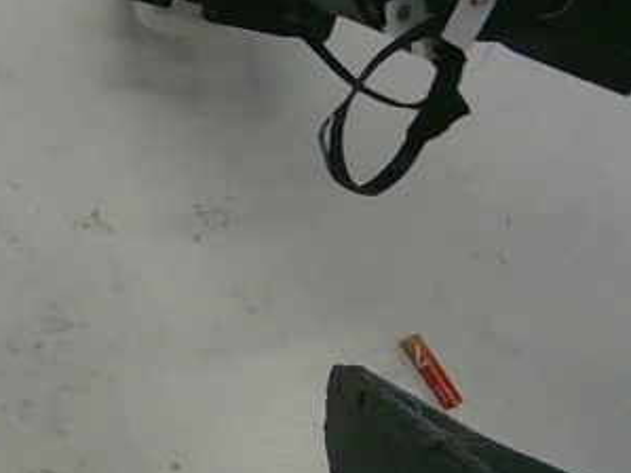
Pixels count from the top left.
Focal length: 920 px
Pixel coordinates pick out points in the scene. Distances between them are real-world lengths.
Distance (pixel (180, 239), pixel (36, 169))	3.3 inches
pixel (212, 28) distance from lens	21.4 inches
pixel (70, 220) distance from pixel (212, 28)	6.3 inches
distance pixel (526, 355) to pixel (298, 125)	7.3 inches
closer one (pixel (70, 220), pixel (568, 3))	pixel (568, 3)
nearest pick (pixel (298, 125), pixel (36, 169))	pixel (36, 169)
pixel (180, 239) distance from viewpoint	18.9 inches
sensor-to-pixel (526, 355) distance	22.4 inches
